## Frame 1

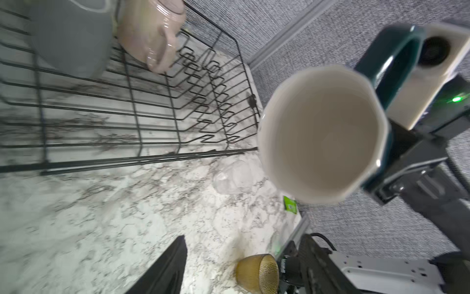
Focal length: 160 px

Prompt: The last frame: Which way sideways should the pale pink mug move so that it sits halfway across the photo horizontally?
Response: Right.

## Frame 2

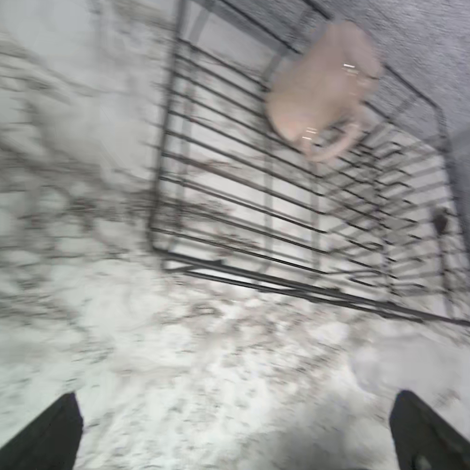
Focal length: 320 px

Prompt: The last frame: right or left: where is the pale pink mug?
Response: Right.

